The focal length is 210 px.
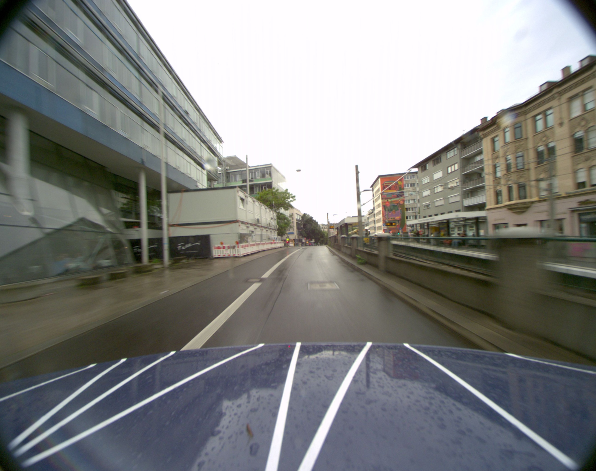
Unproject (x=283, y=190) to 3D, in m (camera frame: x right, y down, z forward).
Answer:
(-2.87, -8.58, 38.36)

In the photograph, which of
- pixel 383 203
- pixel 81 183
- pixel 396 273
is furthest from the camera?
pixel 383 203

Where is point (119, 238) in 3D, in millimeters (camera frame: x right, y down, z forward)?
(-13717, 40, 16005)

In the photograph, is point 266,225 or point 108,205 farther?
point 266,225

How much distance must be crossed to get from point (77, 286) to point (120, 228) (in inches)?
369

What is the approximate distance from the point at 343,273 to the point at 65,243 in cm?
2070

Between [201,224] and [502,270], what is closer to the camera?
[502,270]

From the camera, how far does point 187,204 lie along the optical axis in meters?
17.4

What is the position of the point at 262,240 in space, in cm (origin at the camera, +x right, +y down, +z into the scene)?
(-422, 31, 2380)

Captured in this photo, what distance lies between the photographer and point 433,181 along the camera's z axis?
42.2 meters

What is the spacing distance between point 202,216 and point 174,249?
3.31 m

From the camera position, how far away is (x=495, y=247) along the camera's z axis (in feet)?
10.4

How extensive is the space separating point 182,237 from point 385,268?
15.4 metres

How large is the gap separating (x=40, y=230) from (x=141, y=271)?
14.5 ft

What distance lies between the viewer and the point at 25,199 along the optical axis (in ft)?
29.8

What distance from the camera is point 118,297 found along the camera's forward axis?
6.33 m

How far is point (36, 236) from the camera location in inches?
365

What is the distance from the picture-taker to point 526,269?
8.59 feet

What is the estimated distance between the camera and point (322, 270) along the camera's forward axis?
991 cm

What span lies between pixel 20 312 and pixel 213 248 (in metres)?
12.0

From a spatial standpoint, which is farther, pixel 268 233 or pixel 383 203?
pixel 383 203

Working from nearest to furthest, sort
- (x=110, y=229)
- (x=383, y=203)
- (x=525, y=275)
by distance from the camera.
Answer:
1. (x=525, y=275)
2. (x=110, y=229)
3. (x=383, y=203)

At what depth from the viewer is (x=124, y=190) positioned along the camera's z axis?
22.5 meters
